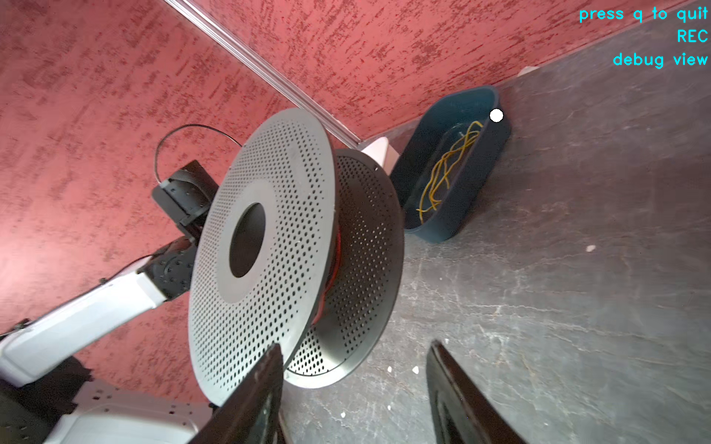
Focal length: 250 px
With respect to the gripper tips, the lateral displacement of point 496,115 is 20.6 centimetres right.
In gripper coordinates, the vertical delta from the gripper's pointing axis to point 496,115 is 4.8 centimetres up.
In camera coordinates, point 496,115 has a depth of 34.6 centimetres.
